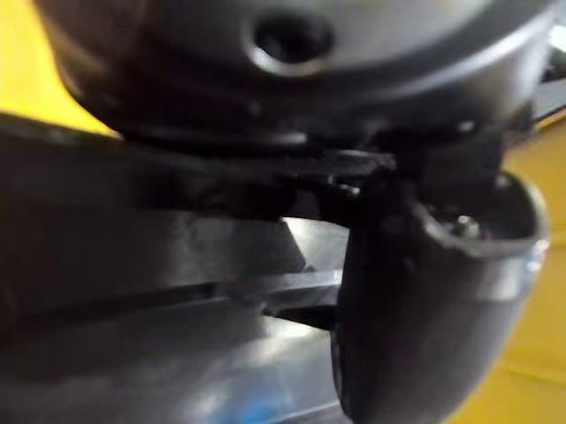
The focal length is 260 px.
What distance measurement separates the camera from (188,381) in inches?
3.84

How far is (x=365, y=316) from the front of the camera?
0.214 feet

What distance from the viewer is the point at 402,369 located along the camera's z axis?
6.2 centimetres

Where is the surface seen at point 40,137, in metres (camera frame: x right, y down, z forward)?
(-0.058, -0.021, 0.060)

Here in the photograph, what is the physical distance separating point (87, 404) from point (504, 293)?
0.400 feet

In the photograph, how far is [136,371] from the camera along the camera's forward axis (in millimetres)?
89

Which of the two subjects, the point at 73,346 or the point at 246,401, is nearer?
the point at 73,346

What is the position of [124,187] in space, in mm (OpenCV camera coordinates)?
(-46, -11, 71)

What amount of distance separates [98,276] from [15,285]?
20 millimetres

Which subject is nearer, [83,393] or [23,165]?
[23,165]

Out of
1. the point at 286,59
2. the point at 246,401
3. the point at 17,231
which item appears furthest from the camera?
the point at 246,401

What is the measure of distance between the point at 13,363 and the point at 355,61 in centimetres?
11.7

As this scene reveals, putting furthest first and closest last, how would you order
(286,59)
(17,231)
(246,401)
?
(246,401)
(17,231)
(286,59)

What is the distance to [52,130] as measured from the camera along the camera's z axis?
0.063 meters

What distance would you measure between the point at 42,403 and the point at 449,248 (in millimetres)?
123

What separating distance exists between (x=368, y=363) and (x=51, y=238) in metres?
0.089

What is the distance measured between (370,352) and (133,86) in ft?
0.254

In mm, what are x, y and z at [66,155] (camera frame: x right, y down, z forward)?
(-56, -18, 65)

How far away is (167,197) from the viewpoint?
0.246ft

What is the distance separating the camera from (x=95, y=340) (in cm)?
8.1

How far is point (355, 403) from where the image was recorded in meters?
0.074

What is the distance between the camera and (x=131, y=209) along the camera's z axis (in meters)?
0.076

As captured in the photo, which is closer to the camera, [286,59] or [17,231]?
[286,59]
